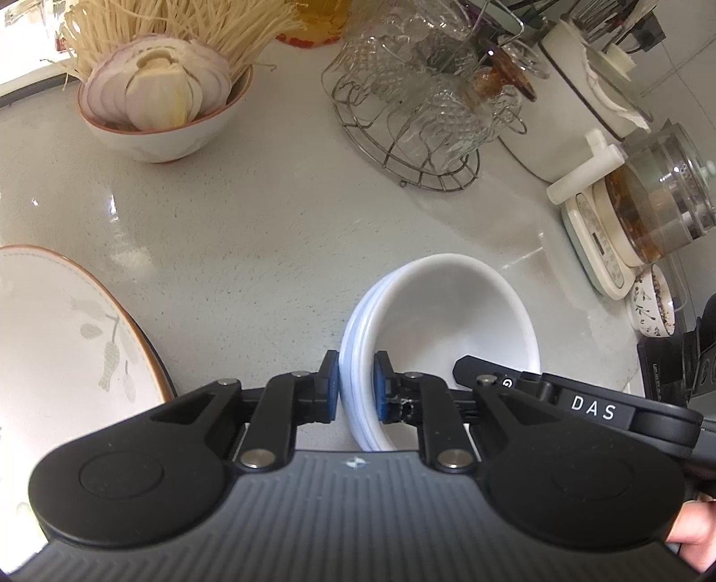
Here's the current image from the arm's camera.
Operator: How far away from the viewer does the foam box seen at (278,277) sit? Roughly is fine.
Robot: I don't see any foam box in this image.
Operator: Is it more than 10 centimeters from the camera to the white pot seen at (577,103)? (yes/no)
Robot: Yes
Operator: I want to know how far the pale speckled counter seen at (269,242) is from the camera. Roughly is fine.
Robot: Roughly 22 centimeters
